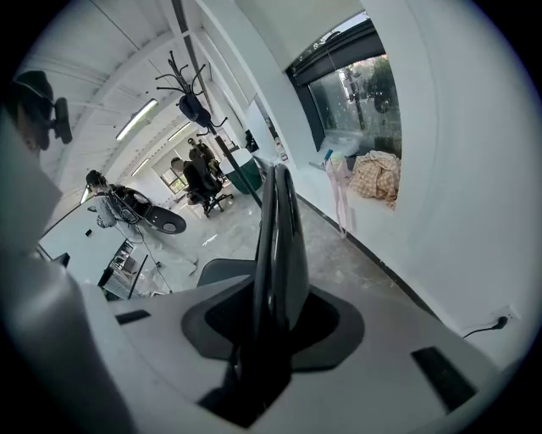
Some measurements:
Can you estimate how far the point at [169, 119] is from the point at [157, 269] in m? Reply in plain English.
The real-world distance between the point at [157, 269] and the point at [169, 119] is approximately 4.83 m.
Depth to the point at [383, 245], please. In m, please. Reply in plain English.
Measured from the camera, the point at [383, 245] is 0.53 m away.
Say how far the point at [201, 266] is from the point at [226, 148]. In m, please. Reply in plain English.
The Euclidean distance from the point at [201, 266] to the point at [226, 148] measures 1.40 m.
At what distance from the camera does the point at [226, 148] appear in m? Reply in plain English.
The point at [226, 148] lies at roughly 0.94 m from the camera.
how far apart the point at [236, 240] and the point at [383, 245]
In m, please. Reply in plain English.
The point at [383, 245] lies at a distance from the point at [236, 240] of about 1.39 m.
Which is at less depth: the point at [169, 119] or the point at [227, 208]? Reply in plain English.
Depth-wise, of the point at [169, 119] and the point at [227, 208], the nearer is the point at [227, 208].
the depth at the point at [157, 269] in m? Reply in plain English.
The point at [157, 269] is at a depth of 1.89 m.
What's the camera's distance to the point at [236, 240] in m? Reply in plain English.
The camera sees the point at [236, 240] at a depth of 1.49 m.
